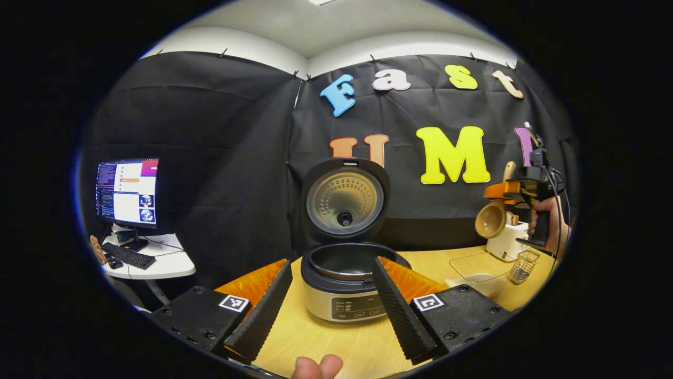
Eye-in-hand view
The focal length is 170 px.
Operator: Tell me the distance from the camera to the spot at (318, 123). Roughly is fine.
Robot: 94 centimetres.
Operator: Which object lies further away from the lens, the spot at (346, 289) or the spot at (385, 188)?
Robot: The spot at (385, 188).
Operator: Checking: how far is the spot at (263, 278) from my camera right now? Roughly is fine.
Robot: 10 centimetres.
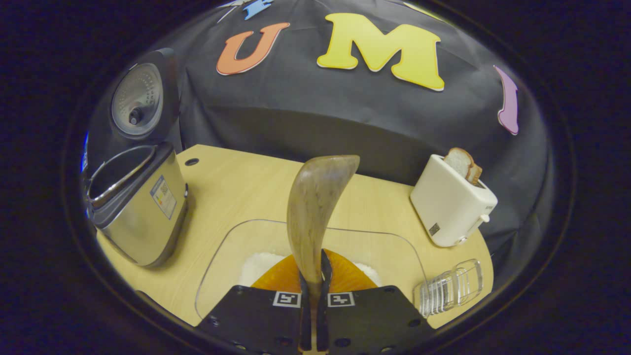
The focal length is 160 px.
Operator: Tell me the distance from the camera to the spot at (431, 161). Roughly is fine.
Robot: 32 centimetres.
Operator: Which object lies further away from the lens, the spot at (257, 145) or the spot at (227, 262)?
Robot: The spot at (257, 145).
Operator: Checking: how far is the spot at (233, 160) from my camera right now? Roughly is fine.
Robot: 44 centimetres.
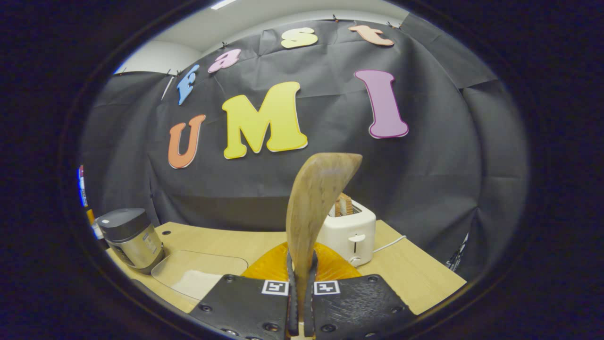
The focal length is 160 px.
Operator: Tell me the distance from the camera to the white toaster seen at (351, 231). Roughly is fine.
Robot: 28 centimetres.
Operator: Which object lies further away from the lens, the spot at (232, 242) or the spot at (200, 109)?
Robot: The spot at (200, 109).
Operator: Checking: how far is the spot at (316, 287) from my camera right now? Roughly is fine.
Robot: 6 centimetres.
